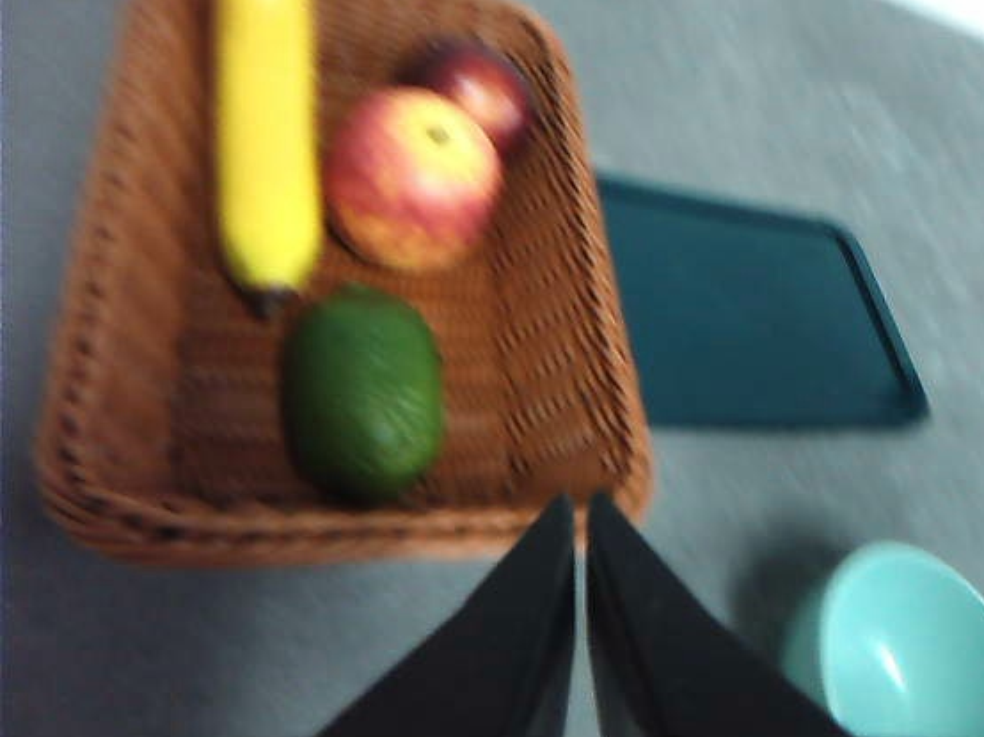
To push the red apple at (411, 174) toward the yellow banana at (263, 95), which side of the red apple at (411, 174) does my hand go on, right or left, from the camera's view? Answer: right
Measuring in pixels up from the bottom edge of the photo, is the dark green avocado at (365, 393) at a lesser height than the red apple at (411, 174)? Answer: yes
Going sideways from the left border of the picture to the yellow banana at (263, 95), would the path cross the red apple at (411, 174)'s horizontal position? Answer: no
